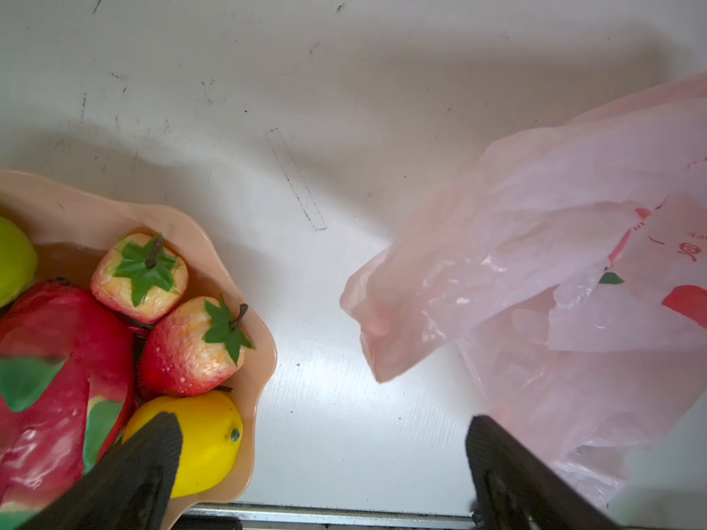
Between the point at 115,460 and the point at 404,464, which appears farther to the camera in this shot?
the point at 404,464

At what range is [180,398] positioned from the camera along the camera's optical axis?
181 mm

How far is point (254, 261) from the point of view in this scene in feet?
0.819

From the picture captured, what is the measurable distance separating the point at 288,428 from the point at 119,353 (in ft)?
0.540

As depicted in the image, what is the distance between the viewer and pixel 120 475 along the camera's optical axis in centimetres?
6.4

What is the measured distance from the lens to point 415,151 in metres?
0.284

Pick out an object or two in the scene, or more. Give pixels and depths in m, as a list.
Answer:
- peach plate [262, 363]: 0.204 m

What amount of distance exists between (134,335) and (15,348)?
65mm

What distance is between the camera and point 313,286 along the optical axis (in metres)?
0.269

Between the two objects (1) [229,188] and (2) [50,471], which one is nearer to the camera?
(2) [50,471]

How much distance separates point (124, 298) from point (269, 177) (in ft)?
0.450

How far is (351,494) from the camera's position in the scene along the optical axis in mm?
310

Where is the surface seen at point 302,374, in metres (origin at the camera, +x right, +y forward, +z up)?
(-0.050, 0.276, -0.097)

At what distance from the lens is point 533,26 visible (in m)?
0.306

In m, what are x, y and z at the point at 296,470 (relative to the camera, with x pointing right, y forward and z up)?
(-0.057, 0.287, -0.189)

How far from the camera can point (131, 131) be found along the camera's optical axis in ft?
0.688

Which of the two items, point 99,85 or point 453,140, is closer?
point 99,85

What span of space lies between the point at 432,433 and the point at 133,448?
321 mm
